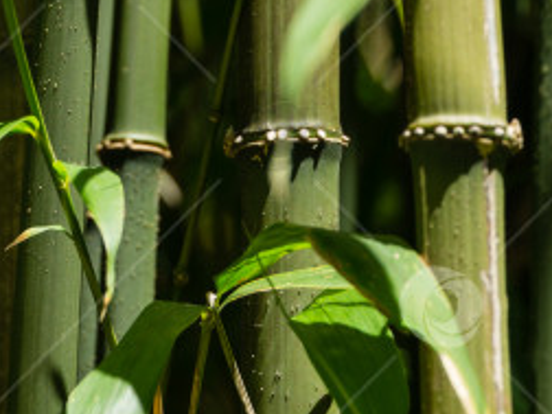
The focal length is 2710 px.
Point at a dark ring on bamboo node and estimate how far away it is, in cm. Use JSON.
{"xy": [465, 132], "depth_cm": 96.1}
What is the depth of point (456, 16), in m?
0.969
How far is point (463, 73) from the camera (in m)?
0.966
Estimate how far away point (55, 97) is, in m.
1.054
